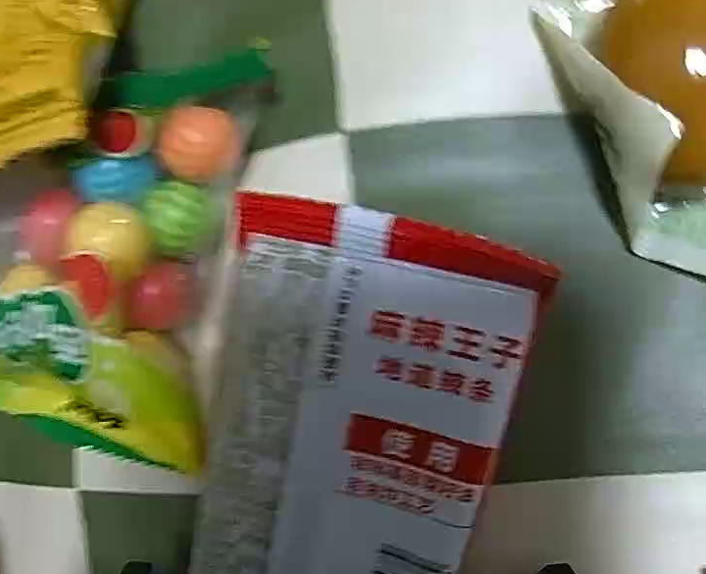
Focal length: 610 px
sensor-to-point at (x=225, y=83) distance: 12.7cm
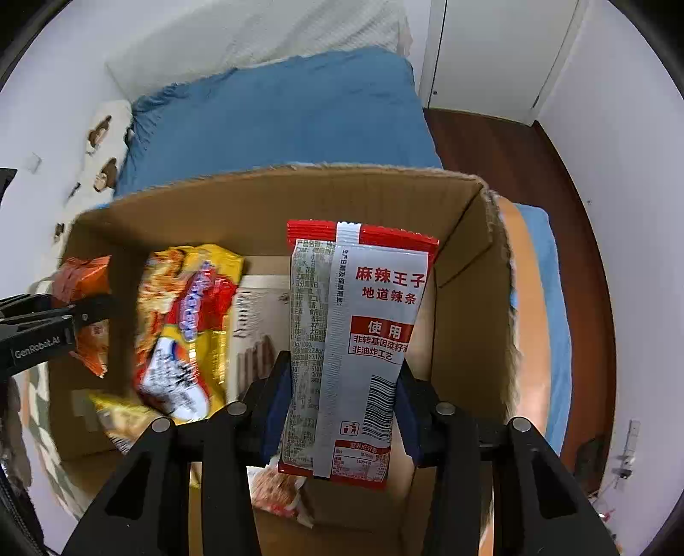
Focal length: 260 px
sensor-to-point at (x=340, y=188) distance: 12.0cm
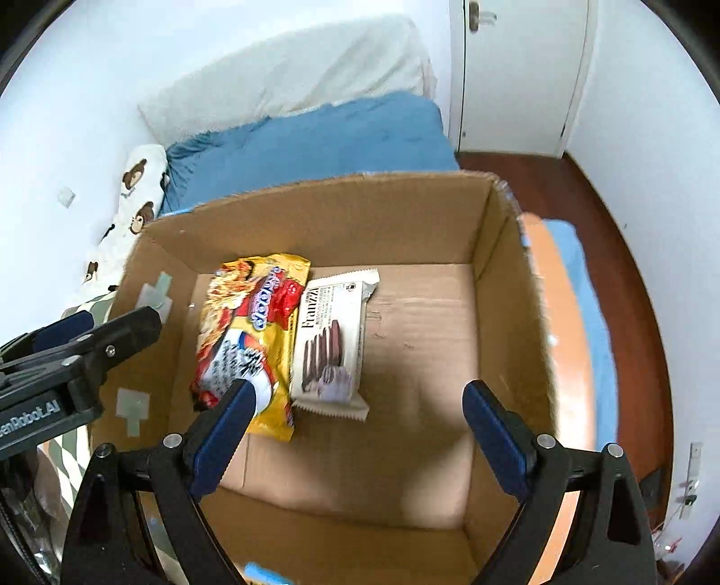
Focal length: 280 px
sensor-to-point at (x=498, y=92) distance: 104.8cm
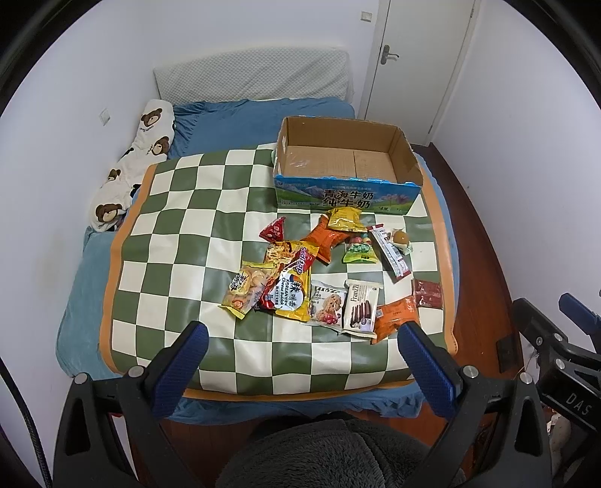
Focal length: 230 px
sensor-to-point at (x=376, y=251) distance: 50.5cm
